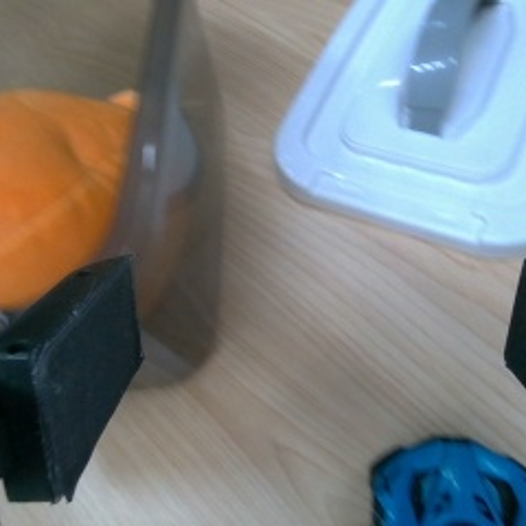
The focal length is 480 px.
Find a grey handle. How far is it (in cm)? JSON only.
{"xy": [432, 71], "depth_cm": 25.8}
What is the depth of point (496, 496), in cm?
17.4
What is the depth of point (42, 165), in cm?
16.6
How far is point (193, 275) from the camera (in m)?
0.26
